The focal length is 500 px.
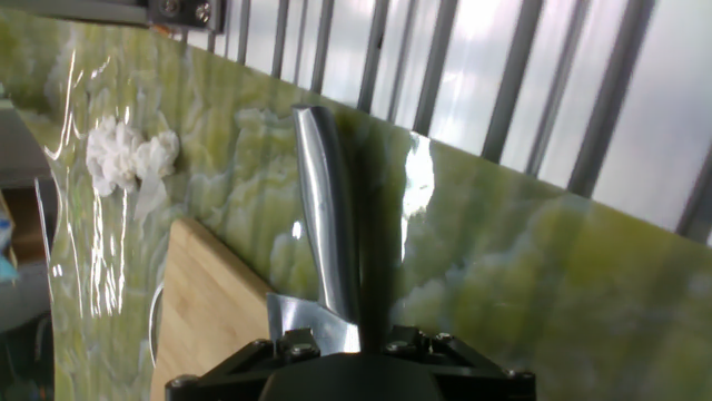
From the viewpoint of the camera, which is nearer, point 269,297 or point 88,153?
point 269,297

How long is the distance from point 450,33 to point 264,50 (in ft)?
0.465

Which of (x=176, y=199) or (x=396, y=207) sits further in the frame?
(x=176, y=199)

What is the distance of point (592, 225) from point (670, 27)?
0.073 metres

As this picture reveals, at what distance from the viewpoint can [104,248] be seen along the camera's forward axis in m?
0.565

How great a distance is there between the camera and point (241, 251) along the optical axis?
0.368 m

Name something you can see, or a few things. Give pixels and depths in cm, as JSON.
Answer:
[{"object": "crumpled white tissue", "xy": [127, 153], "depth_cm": 45.6}]

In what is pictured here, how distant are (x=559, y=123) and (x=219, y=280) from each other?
25.7cm

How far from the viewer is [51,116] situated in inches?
23.20

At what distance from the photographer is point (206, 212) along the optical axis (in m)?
0.398

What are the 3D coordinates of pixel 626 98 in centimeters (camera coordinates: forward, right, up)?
(18.0, 9.5, 3.5)

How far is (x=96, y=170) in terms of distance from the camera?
52.0cm

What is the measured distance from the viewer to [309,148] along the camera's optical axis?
0.866 ft

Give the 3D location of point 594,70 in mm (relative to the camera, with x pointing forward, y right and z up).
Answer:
(186, 87, 46)

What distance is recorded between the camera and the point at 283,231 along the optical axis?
1.084ft

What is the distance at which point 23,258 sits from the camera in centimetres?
188.5

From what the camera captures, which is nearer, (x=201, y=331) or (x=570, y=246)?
(x=570, y=246)

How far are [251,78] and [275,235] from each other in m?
0.105
